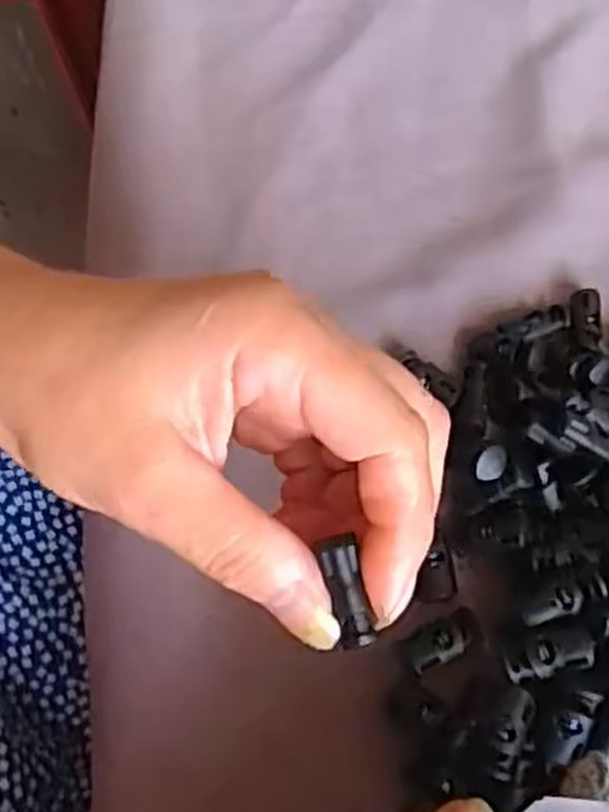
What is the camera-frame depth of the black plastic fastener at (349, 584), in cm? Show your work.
Edges: (333, 537), (359, 647)
Actual size across the line of sight ≈ 2.7 cm
Apparent size = √((359 − 333)² + (647 − 537)²) = 113 px
Focal length ≈ 880 px
Distance from the camera = focal length × actual size / apparent size = 880 × 2.7 / 113 = 21.0 cm
